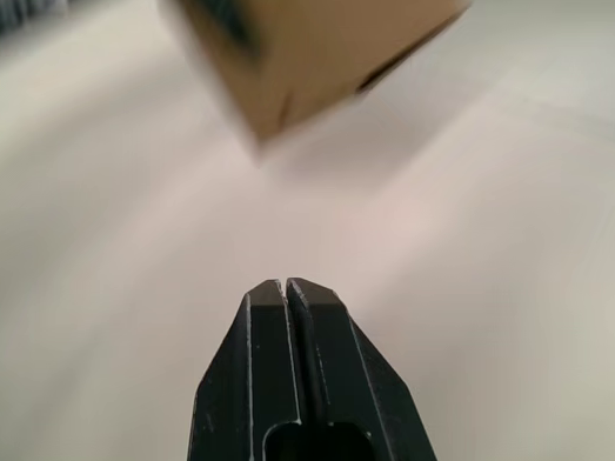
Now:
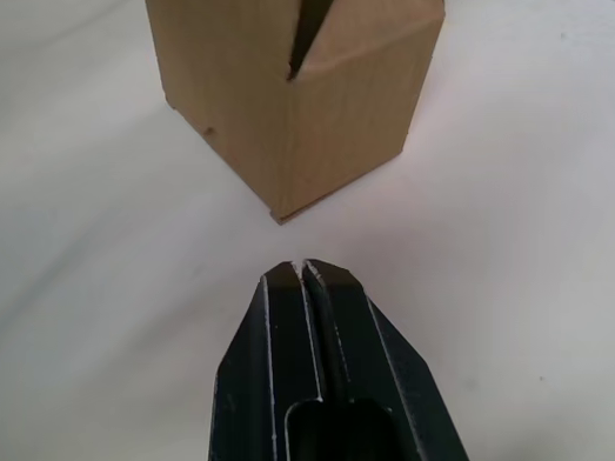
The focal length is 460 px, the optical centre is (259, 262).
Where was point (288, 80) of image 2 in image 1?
moved
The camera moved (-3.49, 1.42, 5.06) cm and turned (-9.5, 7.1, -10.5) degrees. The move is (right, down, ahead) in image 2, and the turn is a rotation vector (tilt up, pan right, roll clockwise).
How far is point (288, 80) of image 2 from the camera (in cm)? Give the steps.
Same point in image 1: it moved, so can't triangulate
Depth ≈ 12.9 cm
